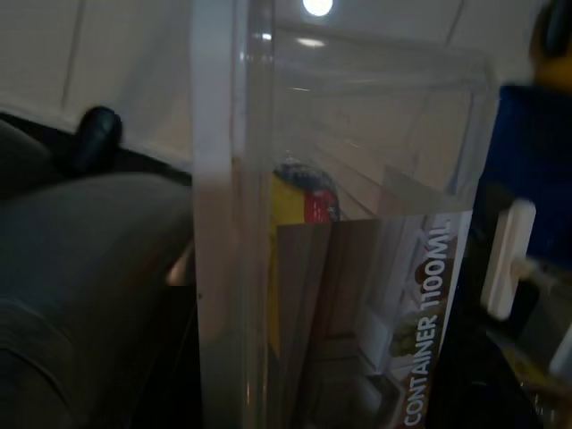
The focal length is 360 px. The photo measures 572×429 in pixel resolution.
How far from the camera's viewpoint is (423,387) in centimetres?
7.3

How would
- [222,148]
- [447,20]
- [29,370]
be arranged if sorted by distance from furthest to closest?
[447,20]
[29,370]
[222,148]

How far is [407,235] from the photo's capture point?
6.3 centimetres

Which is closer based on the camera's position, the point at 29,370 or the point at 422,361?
the point at 422,361

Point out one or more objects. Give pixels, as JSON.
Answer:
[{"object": "clear plastic container", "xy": [339, 232]}]

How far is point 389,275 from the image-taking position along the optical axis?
6.7cm

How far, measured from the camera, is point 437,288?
6.8 centimetres

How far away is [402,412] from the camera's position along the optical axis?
0.076m

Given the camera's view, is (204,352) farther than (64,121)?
No

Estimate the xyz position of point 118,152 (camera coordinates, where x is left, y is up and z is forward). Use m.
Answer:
(0.290, 0.100, 0.621)

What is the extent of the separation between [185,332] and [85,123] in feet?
2.088

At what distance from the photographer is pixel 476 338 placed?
0.243 feet

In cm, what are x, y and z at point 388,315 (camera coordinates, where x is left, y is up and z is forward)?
(-1.9, -2.0, 6.9)

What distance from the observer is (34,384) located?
11.1 cm

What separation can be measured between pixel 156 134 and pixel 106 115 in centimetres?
8.4

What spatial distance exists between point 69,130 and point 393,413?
0.695m

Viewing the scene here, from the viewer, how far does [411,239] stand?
0.210 ft
